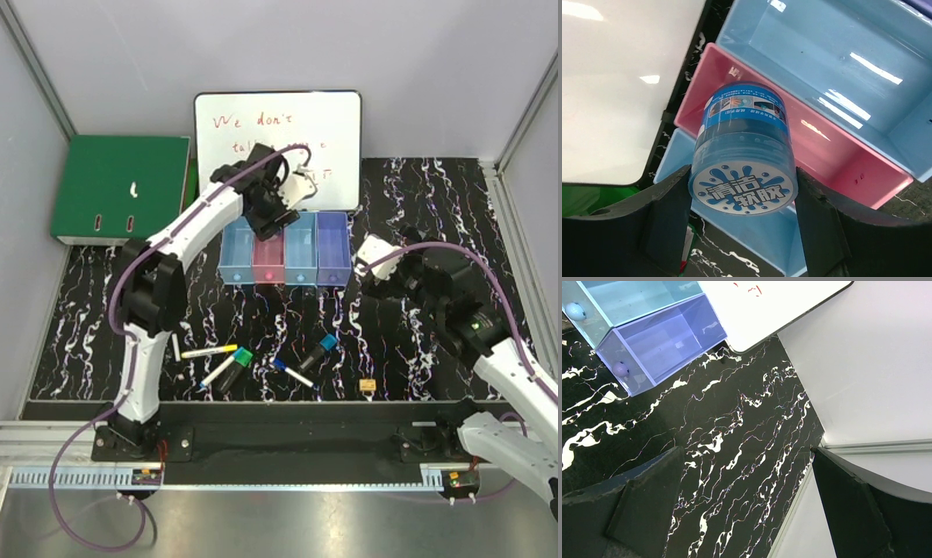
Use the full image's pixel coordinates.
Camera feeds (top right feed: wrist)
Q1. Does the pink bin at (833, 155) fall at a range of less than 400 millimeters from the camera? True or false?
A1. true

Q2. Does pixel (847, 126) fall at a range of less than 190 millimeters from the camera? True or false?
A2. true

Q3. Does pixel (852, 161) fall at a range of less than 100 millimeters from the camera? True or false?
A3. false

